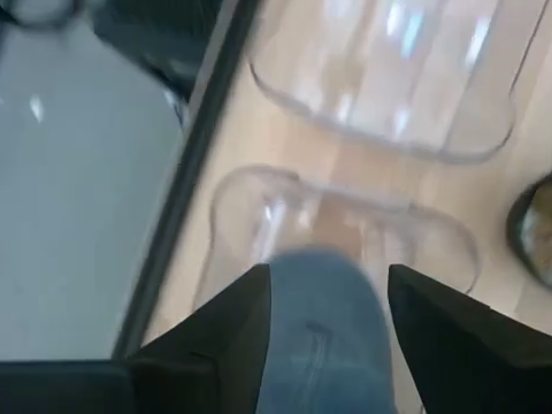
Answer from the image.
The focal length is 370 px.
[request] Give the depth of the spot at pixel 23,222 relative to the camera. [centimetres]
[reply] In camera coordinates, the spot at pixel 23,222 has a depth of 134 cm.
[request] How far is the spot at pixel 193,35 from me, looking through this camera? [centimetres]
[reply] From the viewpoint of this photo, the spot at pixel 193,35 is 65 cm away.
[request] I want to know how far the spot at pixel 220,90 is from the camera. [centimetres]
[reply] From the lens, the spot at pixel 220,90 is about 34 cm away.
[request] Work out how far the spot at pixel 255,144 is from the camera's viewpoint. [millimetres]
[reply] The distance between the lens and the spot at pixel 255,144 is 343 mm.
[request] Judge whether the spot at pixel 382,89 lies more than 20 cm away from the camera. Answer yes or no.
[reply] Yes
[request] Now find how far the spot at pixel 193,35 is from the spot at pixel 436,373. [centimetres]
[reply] A straight line from the spot at pixel 436,373 to the spot at pixel 193,35 would be 68 cm long.
